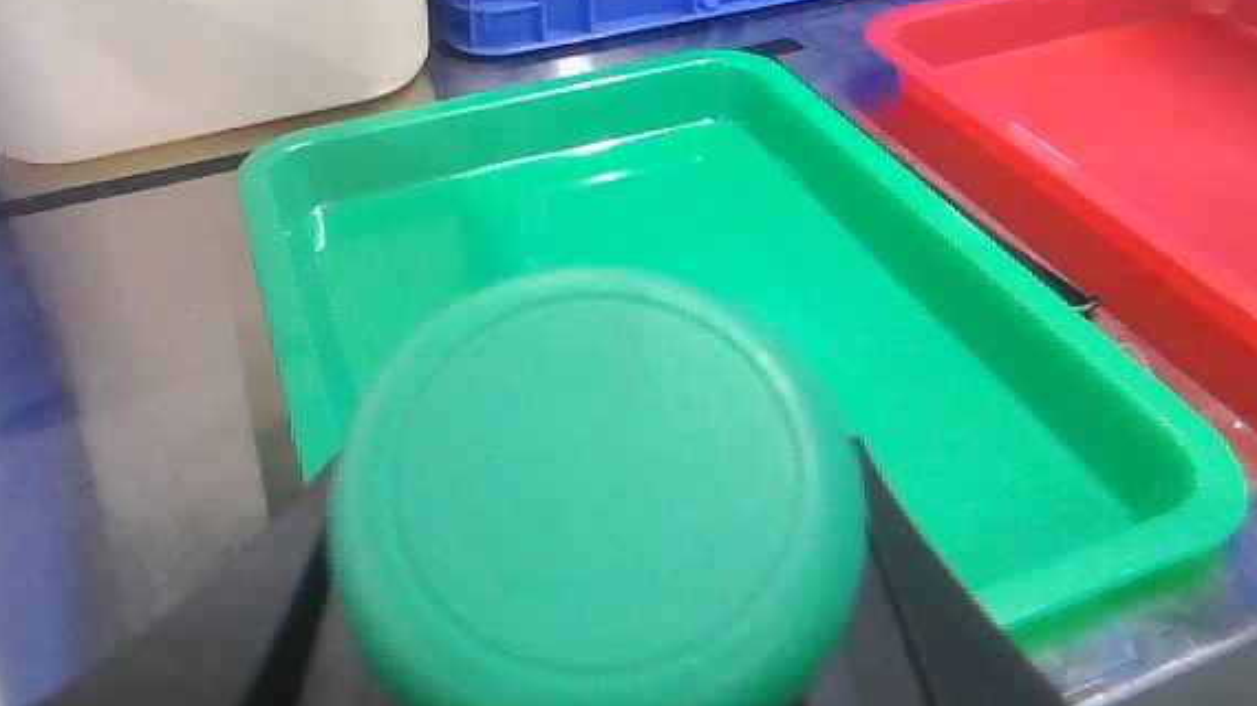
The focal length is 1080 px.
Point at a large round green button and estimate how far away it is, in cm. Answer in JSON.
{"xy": [598, 490], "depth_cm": 7.8}
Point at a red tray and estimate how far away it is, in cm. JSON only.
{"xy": [1127, 111], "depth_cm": 55.2}
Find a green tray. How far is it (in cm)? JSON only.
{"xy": [1055, 473], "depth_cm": 35.9}
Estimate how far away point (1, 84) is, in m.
0.495
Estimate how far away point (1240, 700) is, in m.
0.310
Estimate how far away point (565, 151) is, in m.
0.528
